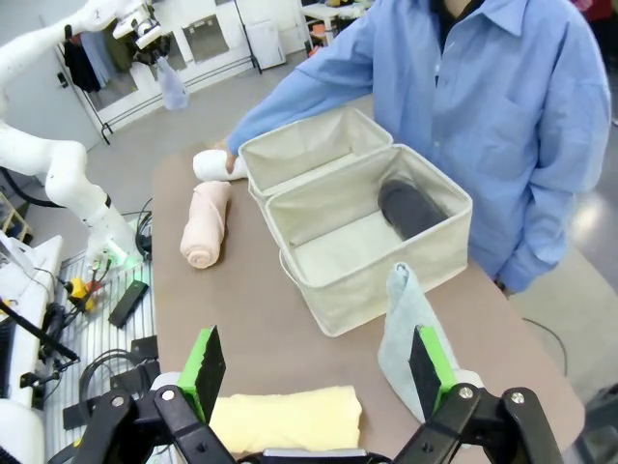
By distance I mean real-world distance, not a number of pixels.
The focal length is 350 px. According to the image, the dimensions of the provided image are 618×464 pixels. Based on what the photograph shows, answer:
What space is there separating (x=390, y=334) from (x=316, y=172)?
20.46 inches

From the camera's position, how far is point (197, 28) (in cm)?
345.3

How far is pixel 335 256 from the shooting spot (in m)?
0.654

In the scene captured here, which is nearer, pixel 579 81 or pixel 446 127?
pixel 579 81

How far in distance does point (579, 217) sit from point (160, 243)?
6.791 ft

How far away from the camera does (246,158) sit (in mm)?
756

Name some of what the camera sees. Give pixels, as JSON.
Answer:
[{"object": "grey-green cone", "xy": [406, 330]}]

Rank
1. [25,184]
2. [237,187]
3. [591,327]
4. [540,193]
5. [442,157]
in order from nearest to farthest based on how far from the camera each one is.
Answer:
[540,193] < [442,157] < [237,187] < [591,327] < [25,184]

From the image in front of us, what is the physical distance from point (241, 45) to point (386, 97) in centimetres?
393.8

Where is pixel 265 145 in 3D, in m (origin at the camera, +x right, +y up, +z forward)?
(-0.100, 0.213, 0.766)

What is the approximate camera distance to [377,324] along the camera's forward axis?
0.549m

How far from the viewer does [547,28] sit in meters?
0.340

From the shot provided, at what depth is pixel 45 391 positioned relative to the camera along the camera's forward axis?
0.722 meters

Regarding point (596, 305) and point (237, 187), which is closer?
point (237, 187)

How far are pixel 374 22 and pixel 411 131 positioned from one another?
0.726 ft

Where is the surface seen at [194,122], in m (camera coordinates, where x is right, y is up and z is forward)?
(-1.184, 1.212, 3.341)

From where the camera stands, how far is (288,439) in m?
0.395

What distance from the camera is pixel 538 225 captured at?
54.2 cm
